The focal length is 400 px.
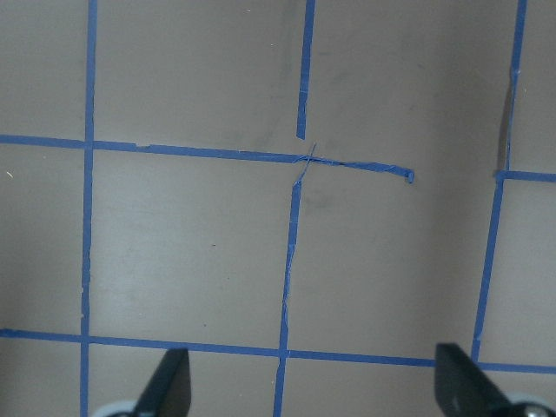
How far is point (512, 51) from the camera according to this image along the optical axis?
1.485ft

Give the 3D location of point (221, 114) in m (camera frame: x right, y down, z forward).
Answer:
(-0.065, -0.110, 0.463)

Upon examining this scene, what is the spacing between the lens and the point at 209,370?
19.80 inches

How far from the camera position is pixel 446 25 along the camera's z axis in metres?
0.449

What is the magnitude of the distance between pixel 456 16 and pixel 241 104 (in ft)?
0.853

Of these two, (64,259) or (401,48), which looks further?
(64,259)

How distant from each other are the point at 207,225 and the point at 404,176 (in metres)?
0.239

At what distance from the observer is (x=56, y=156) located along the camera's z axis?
469 millimetres

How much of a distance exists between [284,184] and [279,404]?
278mm

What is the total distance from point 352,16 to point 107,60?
280mm

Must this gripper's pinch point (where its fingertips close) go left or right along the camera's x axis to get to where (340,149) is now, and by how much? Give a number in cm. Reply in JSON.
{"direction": "right", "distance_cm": 5.8}

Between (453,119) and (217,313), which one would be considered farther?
(217,313)

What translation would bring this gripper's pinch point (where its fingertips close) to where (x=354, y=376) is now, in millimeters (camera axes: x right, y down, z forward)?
(82, 151, 343)

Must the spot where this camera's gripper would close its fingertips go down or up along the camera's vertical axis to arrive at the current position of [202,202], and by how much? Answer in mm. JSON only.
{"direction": "up", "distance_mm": 66}

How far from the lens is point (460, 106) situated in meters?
0.461

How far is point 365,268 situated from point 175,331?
244mm

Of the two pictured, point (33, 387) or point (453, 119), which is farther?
point (33, 387)

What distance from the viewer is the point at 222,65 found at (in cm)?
45.6

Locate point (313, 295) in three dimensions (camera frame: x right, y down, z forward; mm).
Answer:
(41, 104, 490)

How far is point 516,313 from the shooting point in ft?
1.617

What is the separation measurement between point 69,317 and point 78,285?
0.043 metres

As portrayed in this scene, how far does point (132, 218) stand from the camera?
1.569 feet

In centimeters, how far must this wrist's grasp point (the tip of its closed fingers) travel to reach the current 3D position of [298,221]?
32.2

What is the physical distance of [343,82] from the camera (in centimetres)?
45.8

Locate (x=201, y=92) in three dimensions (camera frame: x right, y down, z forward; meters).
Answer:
(-0.089, -0.134, 0.459)
